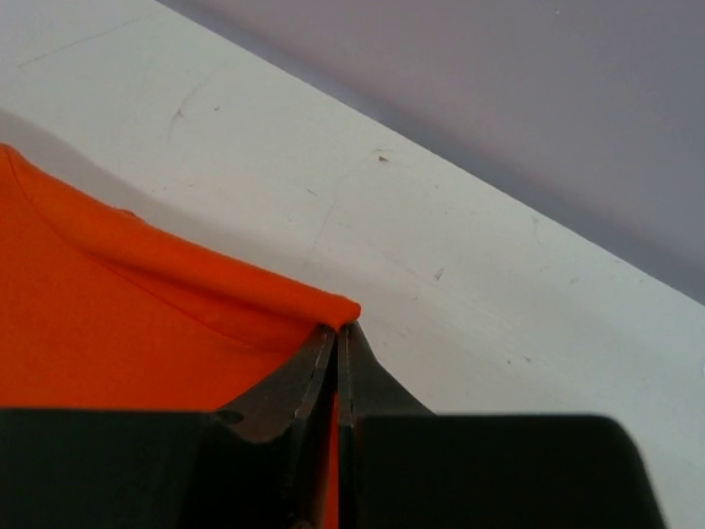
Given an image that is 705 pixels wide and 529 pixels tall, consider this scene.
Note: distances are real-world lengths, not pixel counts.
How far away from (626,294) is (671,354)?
0.038 m

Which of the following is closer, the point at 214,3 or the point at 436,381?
the point at 436,381

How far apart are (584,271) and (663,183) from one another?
0.193ft

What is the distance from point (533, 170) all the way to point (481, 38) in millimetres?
84

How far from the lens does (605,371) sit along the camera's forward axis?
0.794ft

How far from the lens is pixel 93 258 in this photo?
0.273 metres

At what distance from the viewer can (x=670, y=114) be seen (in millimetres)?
209

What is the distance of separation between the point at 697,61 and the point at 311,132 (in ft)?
0.653

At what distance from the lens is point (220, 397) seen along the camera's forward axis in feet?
0.796

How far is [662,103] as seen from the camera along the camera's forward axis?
0.678ft

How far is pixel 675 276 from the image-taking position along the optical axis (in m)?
0.265

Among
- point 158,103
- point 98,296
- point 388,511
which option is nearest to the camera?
point 388,511

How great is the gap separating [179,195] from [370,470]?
281 mm

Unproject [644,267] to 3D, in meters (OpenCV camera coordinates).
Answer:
(0.167, 0.002, 0.269)

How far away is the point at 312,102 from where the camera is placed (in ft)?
1.028

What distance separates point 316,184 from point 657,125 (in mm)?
177

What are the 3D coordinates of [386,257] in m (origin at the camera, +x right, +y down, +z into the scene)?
(0.019, -0.004, 0.269)

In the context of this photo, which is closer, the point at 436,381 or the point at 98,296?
the point at 436,381

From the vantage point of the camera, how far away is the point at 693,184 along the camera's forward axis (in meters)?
0.228

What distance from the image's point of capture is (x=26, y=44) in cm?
33.5

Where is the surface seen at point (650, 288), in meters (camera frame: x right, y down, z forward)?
(0.165, 0.013, 0.261)

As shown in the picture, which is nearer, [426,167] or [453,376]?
[453,376]

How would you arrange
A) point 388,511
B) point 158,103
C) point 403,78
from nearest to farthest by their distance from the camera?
1. point 388,511
2. point 403,78
3. point 158,103
